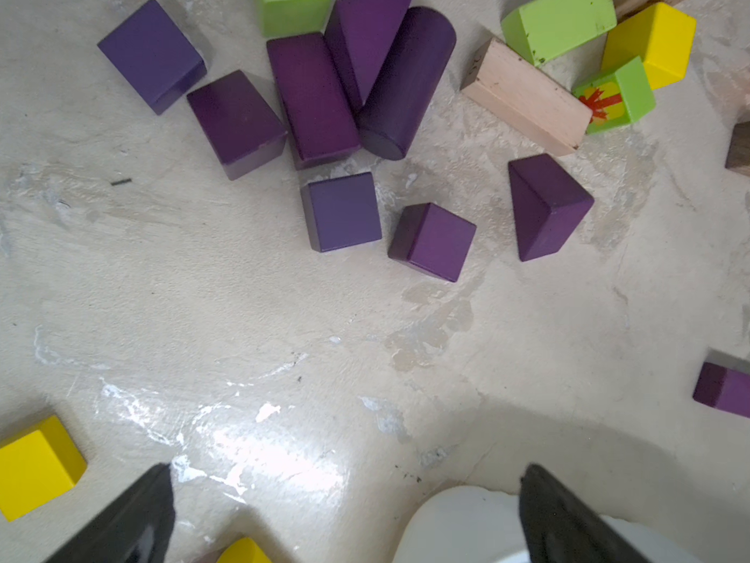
- If I tell someone standing where the camera is to look left of the small purple cube at pixel (432, 241) to find the yellow cube at pixel (30, 468), is that correct advice? Return JSON.
- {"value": "yes"}
- If this photo were rotated 180 degrees, would the yellow cube at pixel (30, 468) end up right of centre? Return JSON.
- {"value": "yes"}
- After applying np.flipud to the image, which would appear higher, the yellow cube at pixel (30, 468) or the small purple cube at pixel (432, 241)? Return JSON.
- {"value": "the yellow cube"}
